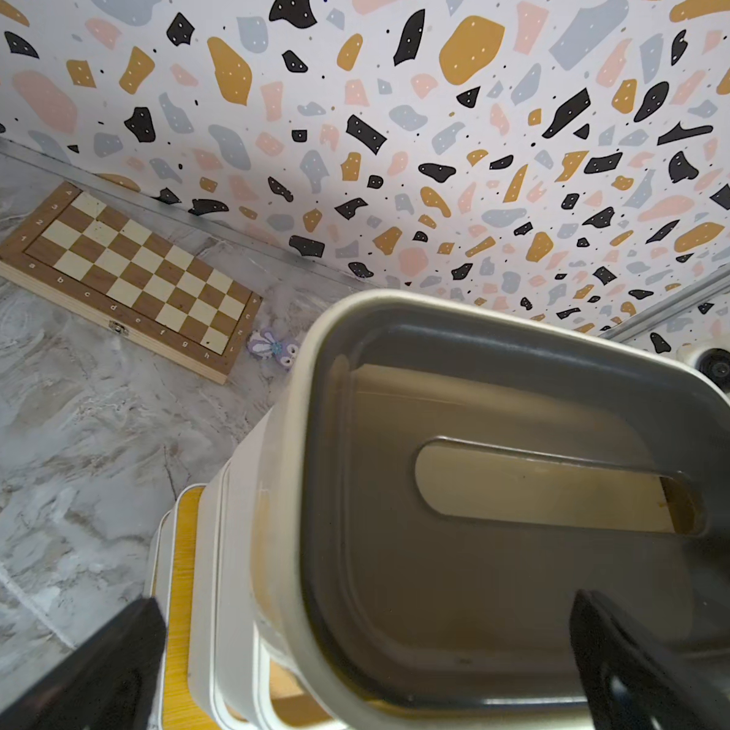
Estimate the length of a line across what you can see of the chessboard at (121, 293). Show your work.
Real span ≈ 12.3 cm
Edge pixels: (105, 327), (153, 233)
Span in pixels = sqrt((153 - 105)^2 + (327 - 233)^2) = 106 px
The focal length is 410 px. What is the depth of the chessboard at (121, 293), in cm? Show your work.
Distance = focal length * real span / span in pixels = 410 * 12.3 / 106 = 47.6 cm
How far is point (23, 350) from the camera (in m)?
0.401
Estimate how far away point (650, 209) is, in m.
0.620
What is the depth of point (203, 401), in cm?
47.4
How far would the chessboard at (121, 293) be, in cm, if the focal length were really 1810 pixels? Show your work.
Distance = focal length * real span / span in pixels = 1810 * 12.3 / 106 = 210.0 cm
